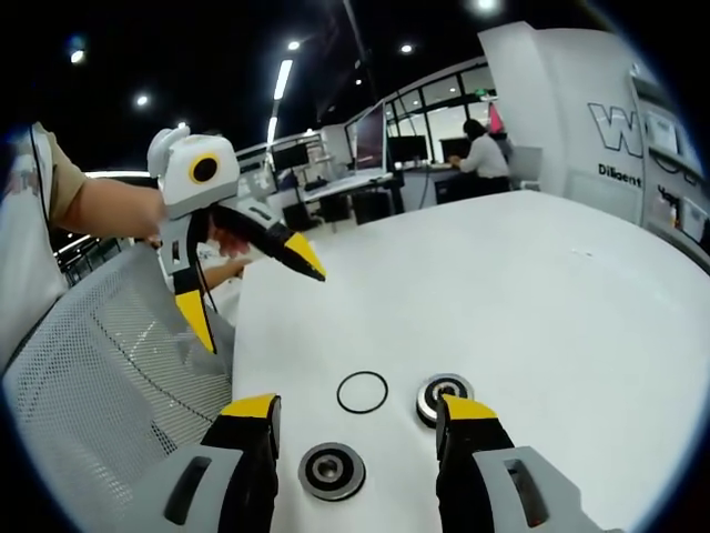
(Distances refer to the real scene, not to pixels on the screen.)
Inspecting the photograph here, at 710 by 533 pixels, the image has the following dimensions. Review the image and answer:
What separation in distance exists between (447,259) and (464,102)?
11.796 feet

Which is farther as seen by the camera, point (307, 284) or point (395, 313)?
point (307, 284)

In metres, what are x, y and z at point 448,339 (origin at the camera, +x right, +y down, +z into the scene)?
(0.090, 0.058, 0.217)

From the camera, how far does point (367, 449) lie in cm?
13.7

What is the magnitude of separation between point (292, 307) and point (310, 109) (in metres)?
4.772

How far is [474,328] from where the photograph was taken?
22.2 cm

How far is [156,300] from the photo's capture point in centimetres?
21.0

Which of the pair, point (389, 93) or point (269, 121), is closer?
point (389, 93)

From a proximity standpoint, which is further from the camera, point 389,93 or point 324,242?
point 389,93

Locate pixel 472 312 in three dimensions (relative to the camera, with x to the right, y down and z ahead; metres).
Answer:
(0.129, 0.035, 0.242)

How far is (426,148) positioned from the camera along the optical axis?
2.303 meters

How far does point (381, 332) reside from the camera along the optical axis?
246mm

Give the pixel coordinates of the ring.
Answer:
(362, 390)

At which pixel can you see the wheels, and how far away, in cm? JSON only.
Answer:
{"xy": [330, 469], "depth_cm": 11.1}

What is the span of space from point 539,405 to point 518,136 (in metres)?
2.463

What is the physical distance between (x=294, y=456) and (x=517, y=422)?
169mm

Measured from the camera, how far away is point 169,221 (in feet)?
0.511

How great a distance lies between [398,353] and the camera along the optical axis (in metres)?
0.215

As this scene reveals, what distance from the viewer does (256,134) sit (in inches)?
154.41
